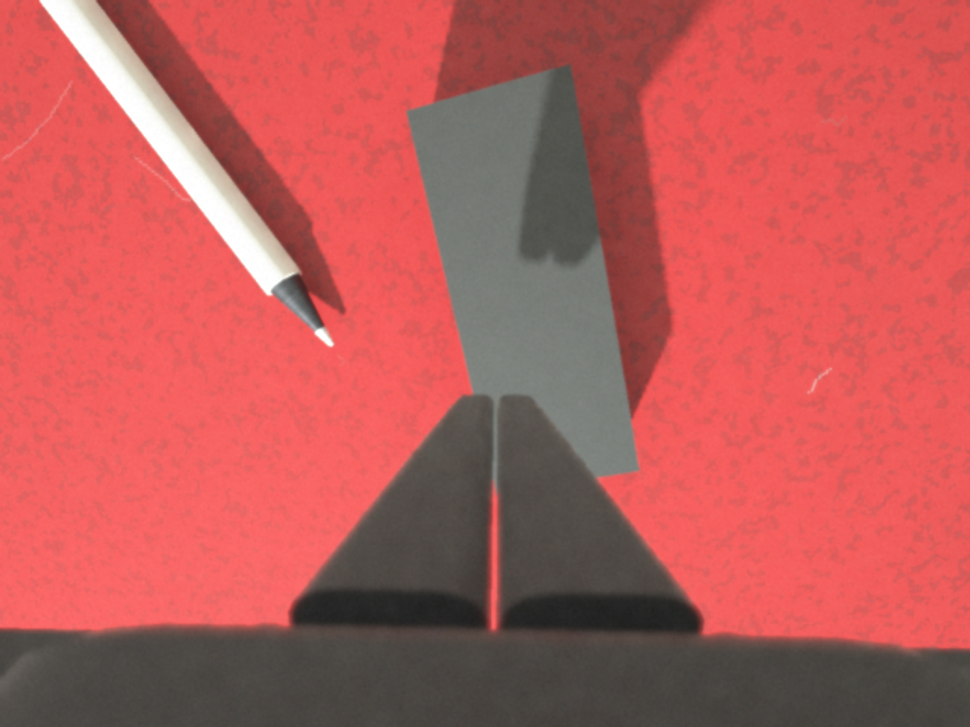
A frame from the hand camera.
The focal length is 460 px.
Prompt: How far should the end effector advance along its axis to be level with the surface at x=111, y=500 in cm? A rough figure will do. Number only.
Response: 4

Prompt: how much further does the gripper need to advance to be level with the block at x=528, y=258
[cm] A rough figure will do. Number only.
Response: 3

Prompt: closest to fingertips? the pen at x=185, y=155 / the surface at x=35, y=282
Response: pen at x=185, y=155

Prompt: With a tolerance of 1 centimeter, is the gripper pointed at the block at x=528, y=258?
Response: no

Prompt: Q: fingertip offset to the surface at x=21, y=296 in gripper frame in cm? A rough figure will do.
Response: left by 15 / up by 0 / forward by 6

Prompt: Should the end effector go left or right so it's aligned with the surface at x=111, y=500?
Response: left

